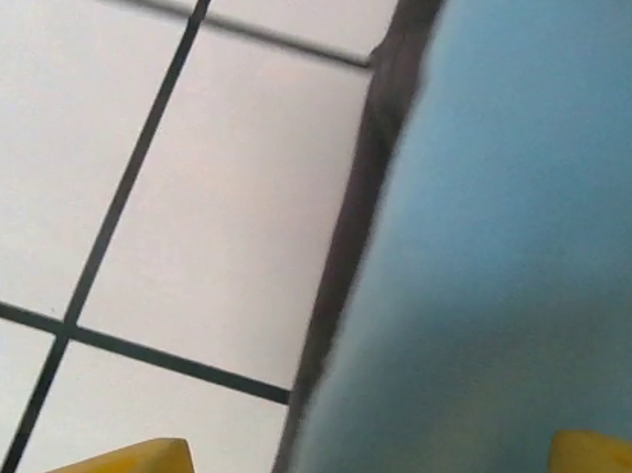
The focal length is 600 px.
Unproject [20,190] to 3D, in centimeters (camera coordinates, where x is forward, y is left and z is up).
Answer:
(17.3, 8.2, 1.3)

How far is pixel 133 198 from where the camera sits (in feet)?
0.567

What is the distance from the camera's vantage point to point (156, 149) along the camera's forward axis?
17.7 centimetres

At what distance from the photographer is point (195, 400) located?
0.158 m

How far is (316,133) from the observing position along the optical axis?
0.178 meters

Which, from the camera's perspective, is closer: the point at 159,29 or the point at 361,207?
the point at 361,207

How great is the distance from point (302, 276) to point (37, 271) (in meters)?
0.072

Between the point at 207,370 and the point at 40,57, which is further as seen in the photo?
the point at 40,57

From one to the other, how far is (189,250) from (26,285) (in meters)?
0.044

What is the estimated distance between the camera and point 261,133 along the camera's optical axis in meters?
0.178

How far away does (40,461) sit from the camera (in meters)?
0.154

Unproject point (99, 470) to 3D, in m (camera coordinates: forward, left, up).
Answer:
(0.080, 0.028, -0.031)

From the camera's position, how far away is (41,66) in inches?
7.23

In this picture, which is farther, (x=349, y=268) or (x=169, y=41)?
(x=169, y=41)

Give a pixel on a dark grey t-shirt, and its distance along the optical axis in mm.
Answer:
(379, 133), 164 mm

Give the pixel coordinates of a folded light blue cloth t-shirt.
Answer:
(600, 178)

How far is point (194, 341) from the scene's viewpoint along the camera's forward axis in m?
0.162

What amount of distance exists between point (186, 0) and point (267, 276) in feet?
0.299

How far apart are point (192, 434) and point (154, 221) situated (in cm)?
5.9
